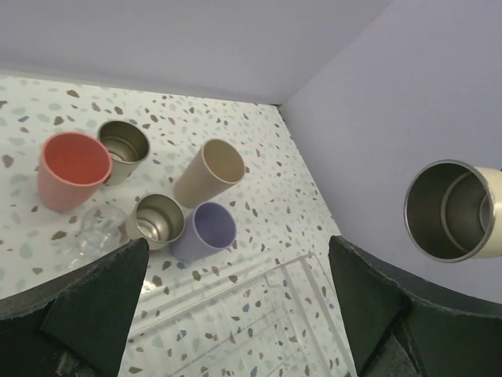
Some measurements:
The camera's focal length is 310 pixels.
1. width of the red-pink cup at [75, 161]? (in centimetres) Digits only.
10.2
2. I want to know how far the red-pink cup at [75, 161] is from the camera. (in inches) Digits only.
16.6
